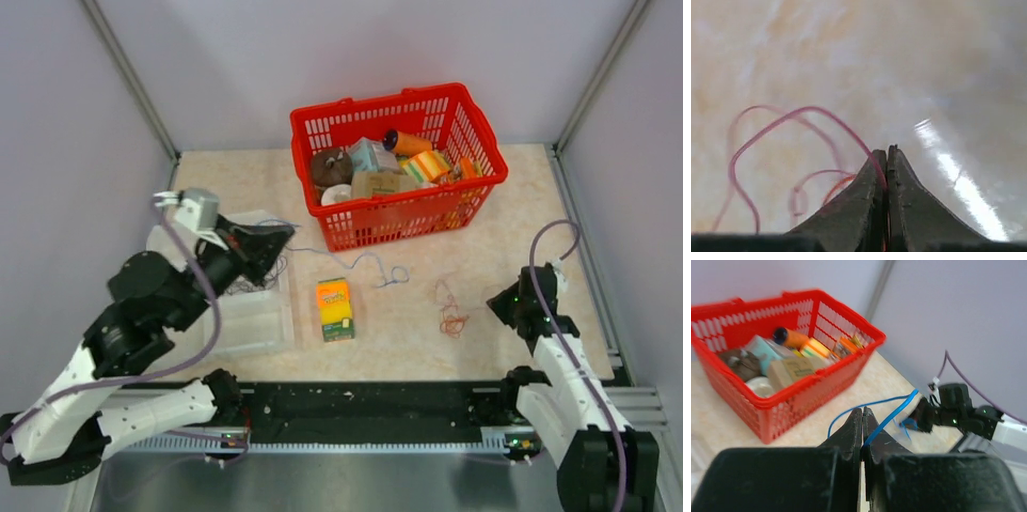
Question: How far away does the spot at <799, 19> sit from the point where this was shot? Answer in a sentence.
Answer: It's about 0.215 m away.

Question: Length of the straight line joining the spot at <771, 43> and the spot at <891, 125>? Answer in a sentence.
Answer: My estimate is 0.086 m.

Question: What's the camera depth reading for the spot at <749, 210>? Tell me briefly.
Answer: Roughly 0.295 m.

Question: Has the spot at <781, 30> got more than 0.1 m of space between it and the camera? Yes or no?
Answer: yes

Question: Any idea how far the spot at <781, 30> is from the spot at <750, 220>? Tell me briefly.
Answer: About 0.142 m apart.

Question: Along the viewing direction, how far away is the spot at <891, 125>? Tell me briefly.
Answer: Around 0.200 m.

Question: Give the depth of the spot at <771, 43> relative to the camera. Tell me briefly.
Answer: Around 0.233 m.

